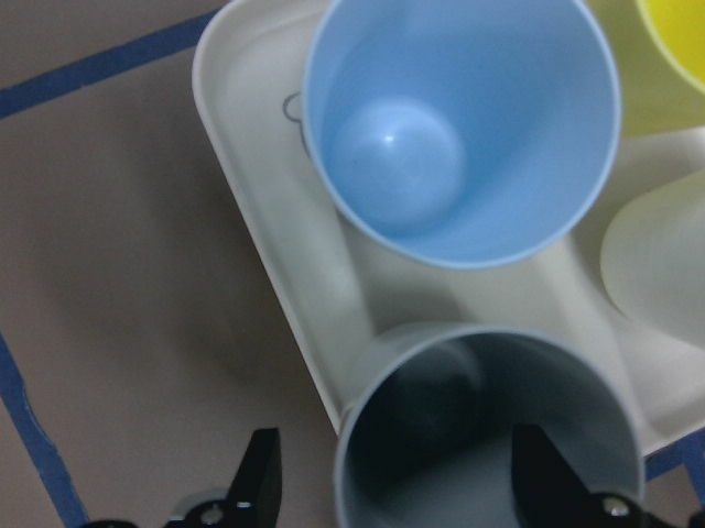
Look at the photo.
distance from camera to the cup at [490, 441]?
7.4 in.
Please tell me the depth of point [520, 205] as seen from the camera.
5.6 in.
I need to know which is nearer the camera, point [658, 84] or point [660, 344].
Point [658, 84].
